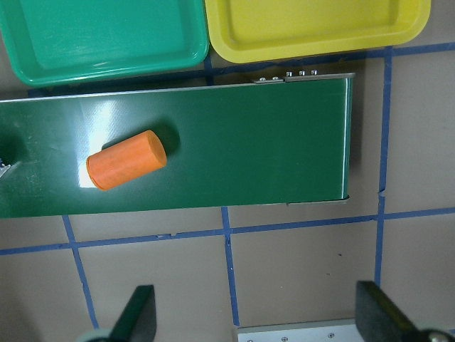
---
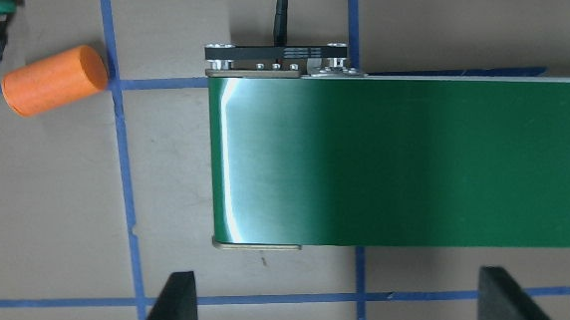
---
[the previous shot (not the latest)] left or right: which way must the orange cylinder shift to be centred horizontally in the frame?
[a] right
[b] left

a

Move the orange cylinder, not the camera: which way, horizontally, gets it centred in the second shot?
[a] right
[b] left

a

